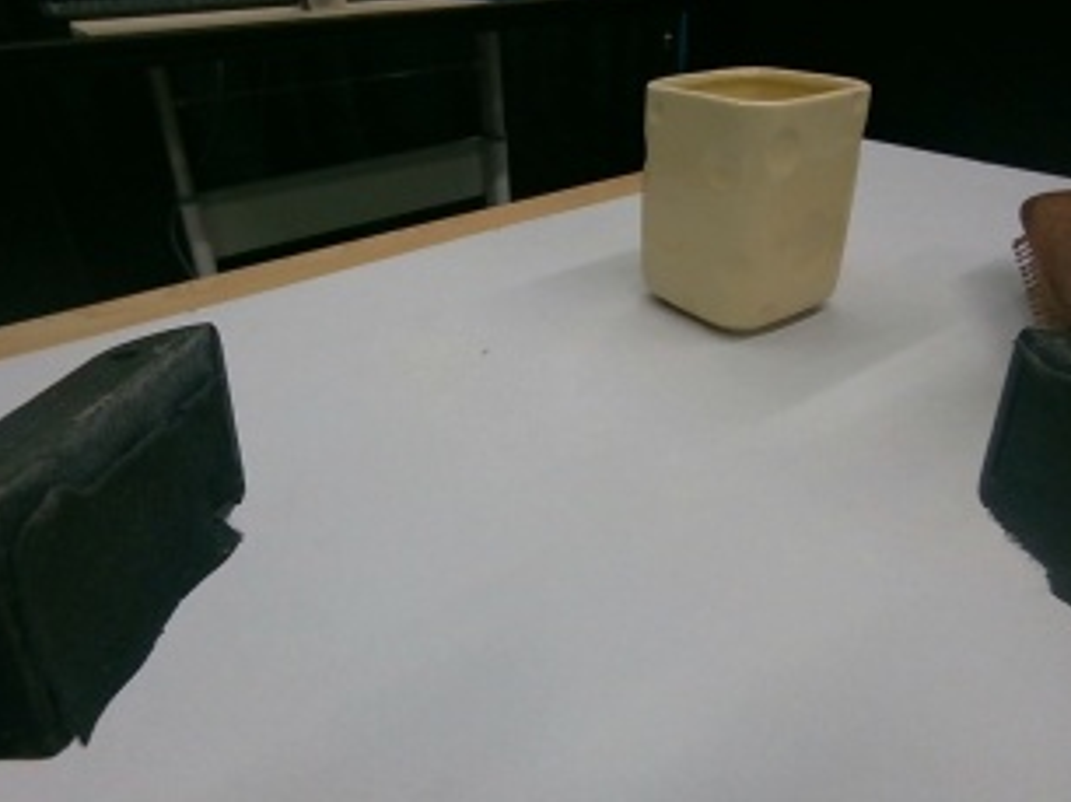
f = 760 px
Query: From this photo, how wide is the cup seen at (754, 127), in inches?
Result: 3.9 inches
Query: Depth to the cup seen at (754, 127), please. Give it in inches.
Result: 12.5 inches
